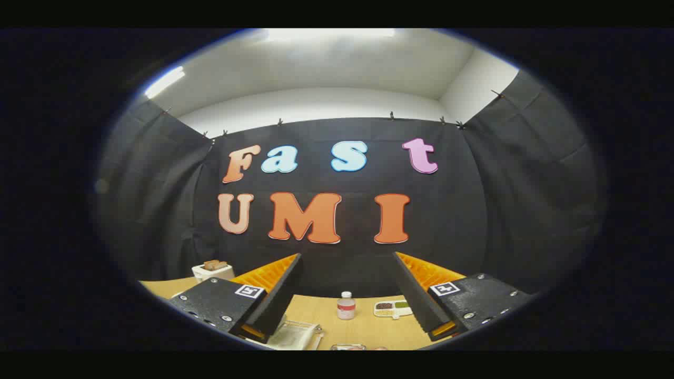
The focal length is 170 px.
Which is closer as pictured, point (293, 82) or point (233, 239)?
point (233, 239)

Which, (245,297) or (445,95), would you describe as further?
(445,95)

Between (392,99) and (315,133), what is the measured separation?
3.909ft

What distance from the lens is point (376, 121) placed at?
0.937 m

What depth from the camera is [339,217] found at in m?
0.811

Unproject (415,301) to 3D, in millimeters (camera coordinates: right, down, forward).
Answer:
(45, 73, 78)

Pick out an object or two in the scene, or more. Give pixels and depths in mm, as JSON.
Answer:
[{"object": "snack tray", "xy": [392, 308], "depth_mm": 551}, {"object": "small bottle", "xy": [346, 305], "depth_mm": 500}, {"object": "wooden table", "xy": [363, 323], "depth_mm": 471}]

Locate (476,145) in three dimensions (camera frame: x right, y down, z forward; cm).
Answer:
(87.8, -38.0, 82.3)

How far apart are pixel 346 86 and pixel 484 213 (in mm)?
1884

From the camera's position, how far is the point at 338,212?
2.677 feet

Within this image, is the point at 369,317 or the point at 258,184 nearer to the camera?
the point at 369,317

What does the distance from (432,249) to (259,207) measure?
93.0 cm

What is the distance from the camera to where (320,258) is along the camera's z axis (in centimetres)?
77.0

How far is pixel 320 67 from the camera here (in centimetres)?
127.6

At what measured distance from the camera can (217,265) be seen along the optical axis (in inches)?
23.22

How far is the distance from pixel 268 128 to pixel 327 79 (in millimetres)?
1057

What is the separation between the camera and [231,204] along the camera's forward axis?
890 mm

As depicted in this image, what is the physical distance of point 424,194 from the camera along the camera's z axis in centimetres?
80.4
